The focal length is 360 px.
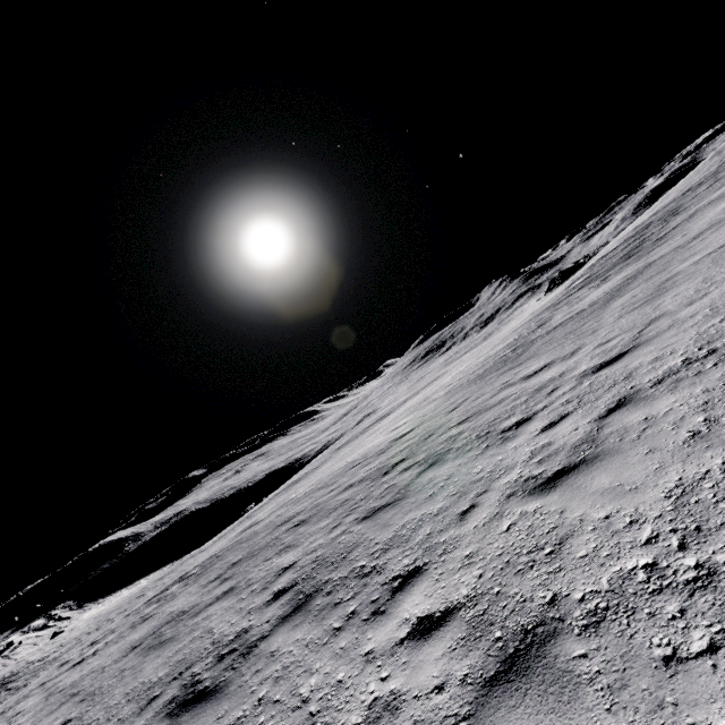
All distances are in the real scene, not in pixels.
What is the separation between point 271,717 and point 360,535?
3.39 meters

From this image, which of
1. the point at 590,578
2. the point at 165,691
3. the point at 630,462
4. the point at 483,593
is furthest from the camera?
the point at 165,691

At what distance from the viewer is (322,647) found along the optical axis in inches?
174

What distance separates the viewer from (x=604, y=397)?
19.8 feet

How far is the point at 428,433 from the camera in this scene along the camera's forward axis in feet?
38.4

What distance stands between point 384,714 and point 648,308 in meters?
10.5

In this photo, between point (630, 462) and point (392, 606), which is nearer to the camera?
point (630, 462)

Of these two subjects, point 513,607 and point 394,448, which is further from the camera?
point 394,448

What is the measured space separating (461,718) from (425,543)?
8.96ft

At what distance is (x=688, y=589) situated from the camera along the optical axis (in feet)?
7.82

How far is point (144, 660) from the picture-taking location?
7641mm

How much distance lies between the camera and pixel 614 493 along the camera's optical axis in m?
3.69

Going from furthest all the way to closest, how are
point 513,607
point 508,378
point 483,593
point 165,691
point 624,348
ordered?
point 508,378 > point 624,348 > point 165,691 > point 483,593 > point 513,607

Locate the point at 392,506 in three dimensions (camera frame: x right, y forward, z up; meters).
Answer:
(0.62, 7.45, -2.97)

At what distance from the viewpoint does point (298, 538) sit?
941 centimetres

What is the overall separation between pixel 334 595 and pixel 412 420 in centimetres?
1108

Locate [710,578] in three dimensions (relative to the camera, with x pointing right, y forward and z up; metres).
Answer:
(2.27, 2.36, -1.41)

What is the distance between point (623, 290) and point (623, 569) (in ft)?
47.1

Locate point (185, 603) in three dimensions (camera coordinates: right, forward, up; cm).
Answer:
(-490, 1002, -665)

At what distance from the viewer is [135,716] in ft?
18.4

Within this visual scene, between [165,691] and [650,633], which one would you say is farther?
[165,691]

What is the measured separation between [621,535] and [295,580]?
5.80 metres

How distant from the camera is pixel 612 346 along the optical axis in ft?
27.4
